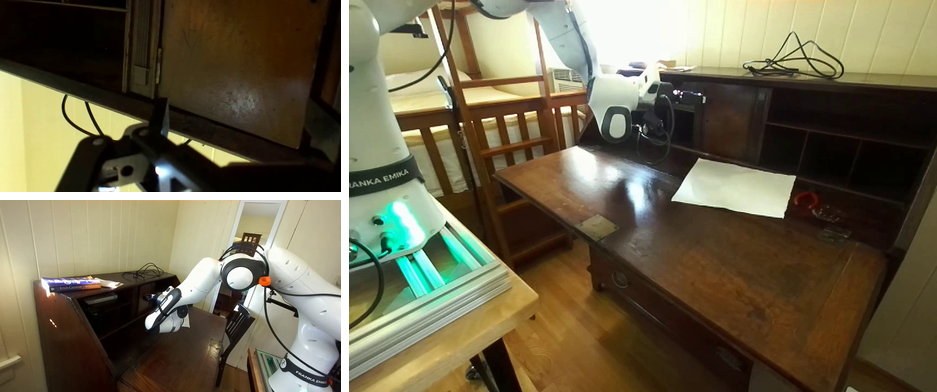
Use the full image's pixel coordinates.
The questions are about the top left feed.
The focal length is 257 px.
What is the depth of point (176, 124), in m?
0.252
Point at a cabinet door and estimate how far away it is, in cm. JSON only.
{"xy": [245, 33], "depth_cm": 21.4}
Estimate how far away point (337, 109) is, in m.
0.189
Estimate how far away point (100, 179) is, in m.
0.093
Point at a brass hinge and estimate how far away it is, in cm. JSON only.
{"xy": [158, 65], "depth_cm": 26.9}
